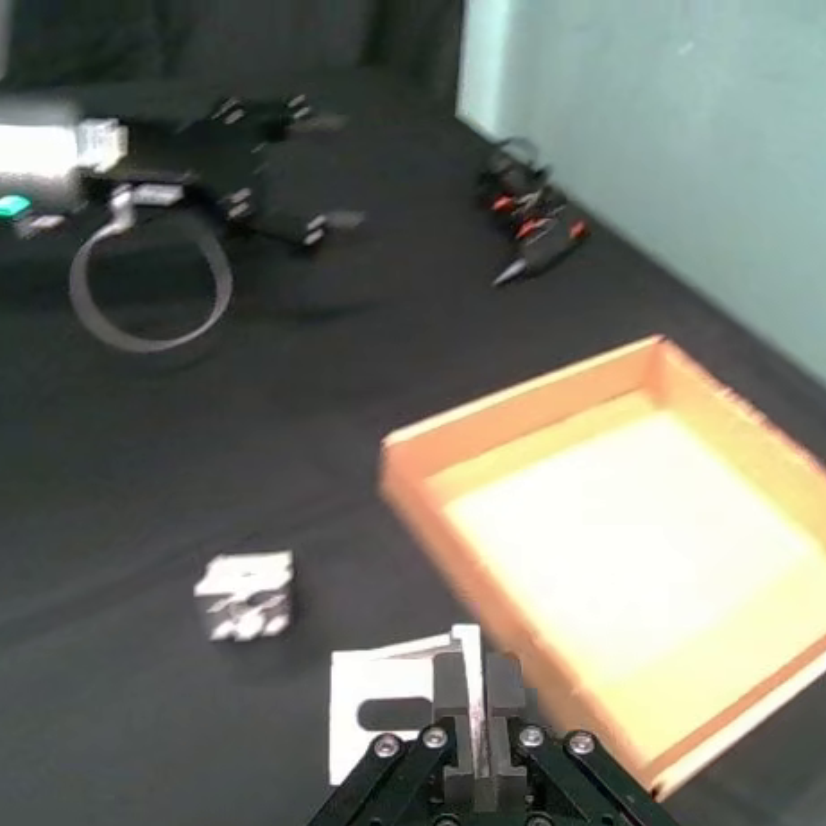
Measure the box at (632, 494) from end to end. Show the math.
True size ~ 20.2 cm
Opposite edges: (541, 378), (792, 698)
Size in pixels = sqrt((792 - 541)**2 + (698 - 378)**2) = 407 px
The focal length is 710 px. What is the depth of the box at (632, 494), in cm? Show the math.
Distance = focal length * true size / size in pixels = 710 * 20.2 / 407 = 35.2 cm
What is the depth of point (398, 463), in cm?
35.6
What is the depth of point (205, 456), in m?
0.39
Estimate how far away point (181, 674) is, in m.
0.30
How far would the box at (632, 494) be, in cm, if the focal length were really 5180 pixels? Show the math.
Distance = focal length * true size / size in pixels = 5180 * 20.2 / 407 = 257.1 cm
